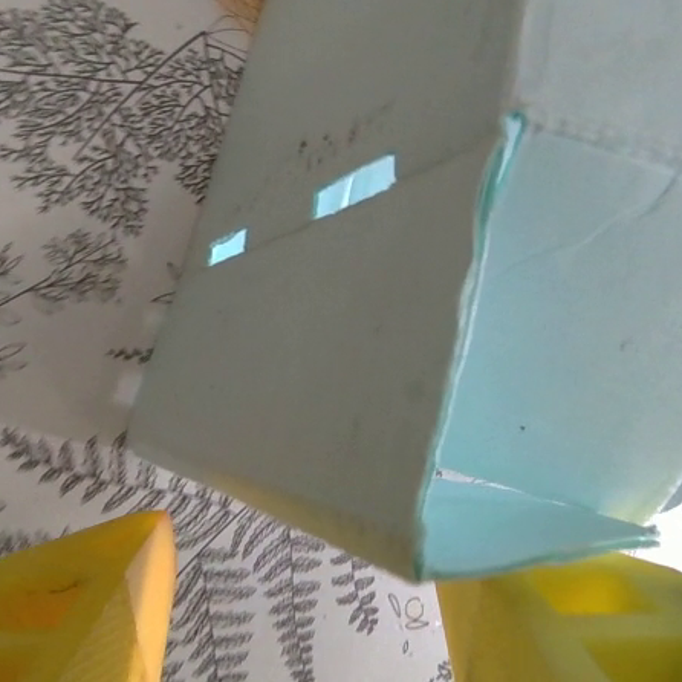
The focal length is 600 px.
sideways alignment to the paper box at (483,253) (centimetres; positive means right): 1.8
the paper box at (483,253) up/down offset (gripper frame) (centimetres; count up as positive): 5.1
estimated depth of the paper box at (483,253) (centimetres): 6.1
